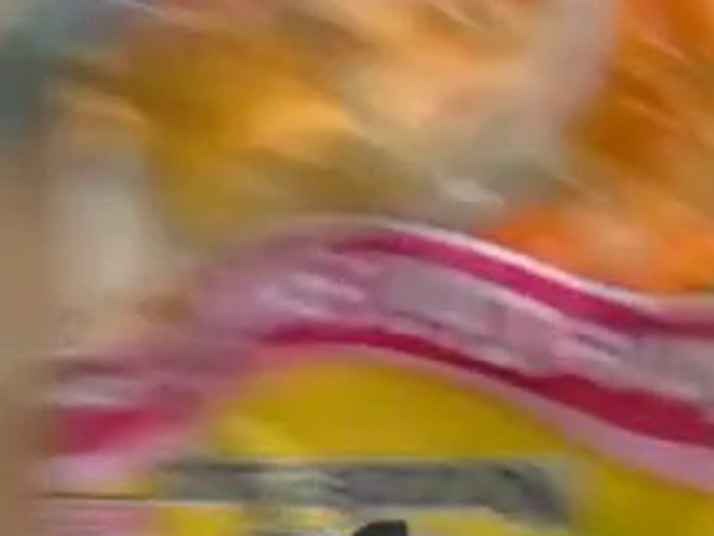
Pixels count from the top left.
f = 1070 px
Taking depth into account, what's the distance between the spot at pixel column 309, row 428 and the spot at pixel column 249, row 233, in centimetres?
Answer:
About 2.8 centimetres apart.
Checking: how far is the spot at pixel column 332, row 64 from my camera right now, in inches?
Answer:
The spot at pixel column 332, row 64 sits about 5.9 inches away.
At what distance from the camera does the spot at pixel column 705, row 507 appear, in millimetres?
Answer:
Maybe 114 millimetres.
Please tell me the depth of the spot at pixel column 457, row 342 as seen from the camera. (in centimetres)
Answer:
It's roughly 13.1 centimetres from the lens.
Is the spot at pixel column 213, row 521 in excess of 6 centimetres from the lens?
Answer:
yes
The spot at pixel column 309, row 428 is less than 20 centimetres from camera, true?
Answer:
yes
